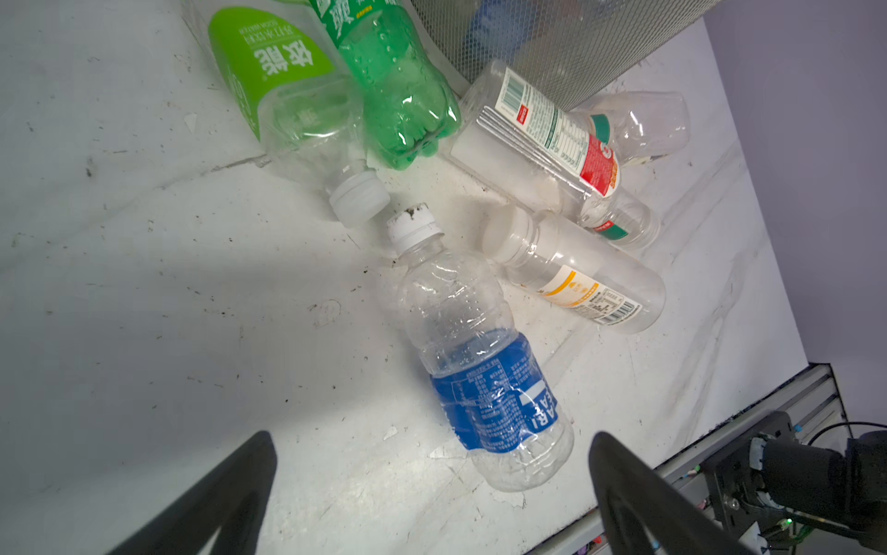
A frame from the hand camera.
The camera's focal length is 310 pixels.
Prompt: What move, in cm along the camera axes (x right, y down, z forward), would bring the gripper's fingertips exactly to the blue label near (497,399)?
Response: (3.4, 1.2, 7.2)

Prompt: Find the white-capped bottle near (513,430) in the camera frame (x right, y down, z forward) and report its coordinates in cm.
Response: (4.2, 7.9, 16.7)

